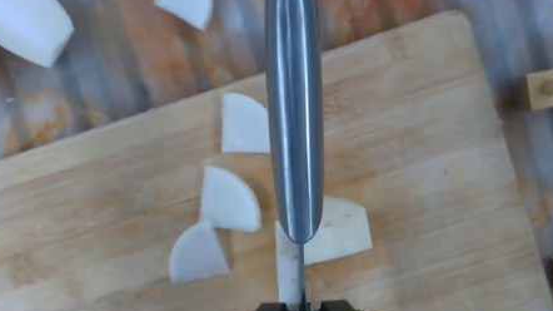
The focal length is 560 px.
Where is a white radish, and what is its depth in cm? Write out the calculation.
Location: (329, 232)
Opposite edges: (327, 196), (340, 257)
Size in the image = sqrt((340 - 327)^2 + (257 - 196)^2) = 62 px
Actual size ≈ 3.7 cm
Depth = focal length * actual size / size in the image = 560 * 3.7 / 62 = 33.4 cm
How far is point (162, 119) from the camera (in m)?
0.339
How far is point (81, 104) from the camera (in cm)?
35.7
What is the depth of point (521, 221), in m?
0.335
